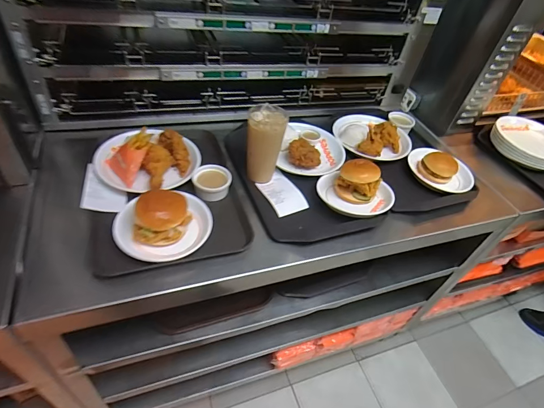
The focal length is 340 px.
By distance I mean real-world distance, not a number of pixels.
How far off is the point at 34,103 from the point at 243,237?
1.936 feet

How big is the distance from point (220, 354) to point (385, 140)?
0.726 metres

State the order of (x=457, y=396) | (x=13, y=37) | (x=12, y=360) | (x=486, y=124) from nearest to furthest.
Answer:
(x=12, y=360) → (x=13, y=37) → (x=486, y=124) → (x=457, y=396)

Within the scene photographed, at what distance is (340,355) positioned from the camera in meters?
1.369

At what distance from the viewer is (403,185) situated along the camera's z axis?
890 millimetres

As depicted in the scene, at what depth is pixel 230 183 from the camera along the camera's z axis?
0.741 meters

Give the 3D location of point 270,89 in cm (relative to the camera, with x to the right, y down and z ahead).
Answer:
(-0.5, -31.4, 92.7)

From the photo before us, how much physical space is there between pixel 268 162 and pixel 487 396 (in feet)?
4.466

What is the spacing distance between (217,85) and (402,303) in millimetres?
872

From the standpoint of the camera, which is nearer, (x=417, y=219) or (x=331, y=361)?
(x=417, y=219)

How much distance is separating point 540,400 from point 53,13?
2025 millimetres

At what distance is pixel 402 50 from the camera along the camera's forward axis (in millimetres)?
985

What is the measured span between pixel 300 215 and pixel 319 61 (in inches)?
17.77

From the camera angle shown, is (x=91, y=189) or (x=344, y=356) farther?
(x=344, y=356)

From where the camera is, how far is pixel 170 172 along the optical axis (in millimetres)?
772

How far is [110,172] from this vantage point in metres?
0.727

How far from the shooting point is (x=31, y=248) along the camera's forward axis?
2.002ft

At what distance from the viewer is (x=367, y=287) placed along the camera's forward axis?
92.0 centimetres

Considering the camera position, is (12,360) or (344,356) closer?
(12,360)

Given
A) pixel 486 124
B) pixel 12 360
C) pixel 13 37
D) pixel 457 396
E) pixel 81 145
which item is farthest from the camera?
pixel 457 396

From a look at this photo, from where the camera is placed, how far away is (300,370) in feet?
4.288

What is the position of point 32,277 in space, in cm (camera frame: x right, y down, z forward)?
(-41.1, 12.7, 58.0)

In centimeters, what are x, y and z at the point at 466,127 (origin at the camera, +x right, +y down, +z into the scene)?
(64.8, -25.6, 112.6)
